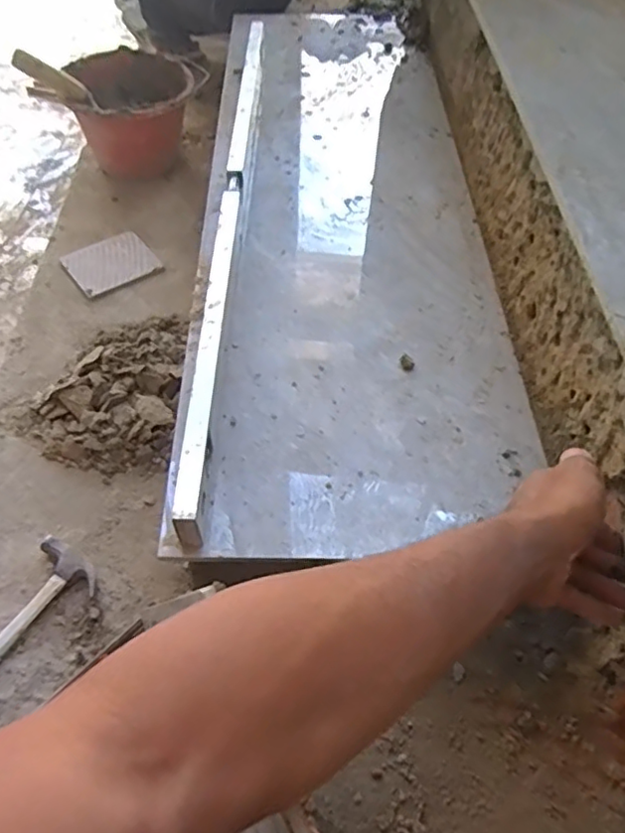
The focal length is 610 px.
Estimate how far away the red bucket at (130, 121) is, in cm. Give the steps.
Endpoints: (64, 102), (188, 102)
Physical span ≈ 24.0 cm
Span in the image = 188 − 64 = 124 px
Depth = focal length × physical span / span in the image = 610 × 24.0 / 124 = 118.1 cm
